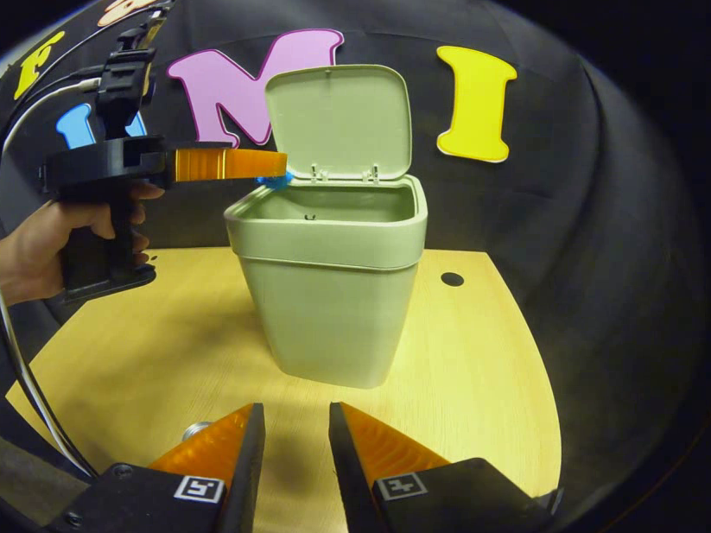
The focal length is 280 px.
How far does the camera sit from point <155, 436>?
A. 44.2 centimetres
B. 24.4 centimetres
B
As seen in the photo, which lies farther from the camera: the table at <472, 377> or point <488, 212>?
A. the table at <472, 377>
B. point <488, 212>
B
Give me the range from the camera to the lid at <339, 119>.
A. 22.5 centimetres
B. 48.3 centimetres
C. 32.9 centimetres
C
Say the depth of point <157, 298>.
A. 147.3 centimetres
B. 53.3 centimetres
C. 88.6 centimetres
B
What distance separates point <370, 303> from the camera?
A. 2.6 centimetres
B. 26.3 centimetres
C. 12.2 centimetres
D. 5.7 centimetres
B
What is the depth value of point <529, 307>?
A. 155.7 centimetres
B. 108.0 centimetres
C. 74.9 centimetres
C
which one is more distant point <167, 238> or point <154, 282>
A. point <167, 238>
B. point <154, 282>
A
